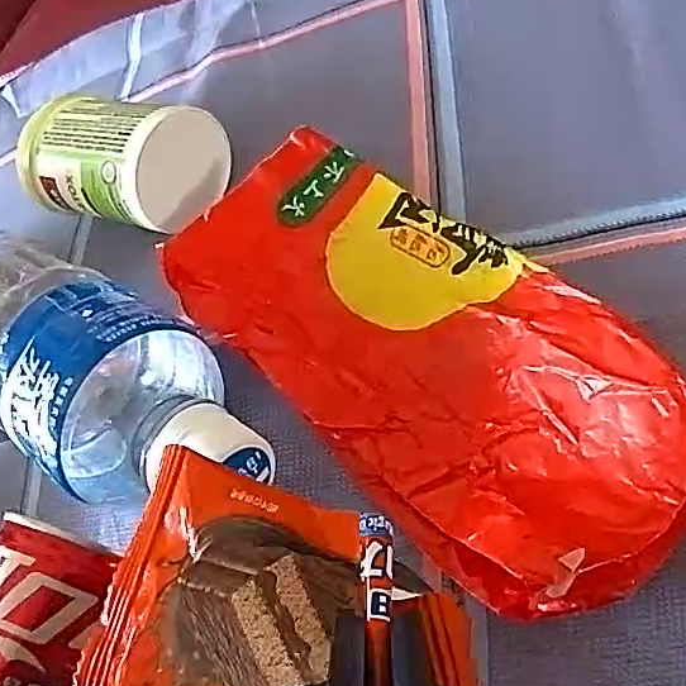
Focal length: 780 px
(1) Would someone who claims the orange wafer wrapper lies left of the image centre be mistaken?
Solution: no
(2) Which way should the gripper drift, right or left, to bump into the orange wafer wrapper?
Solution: left
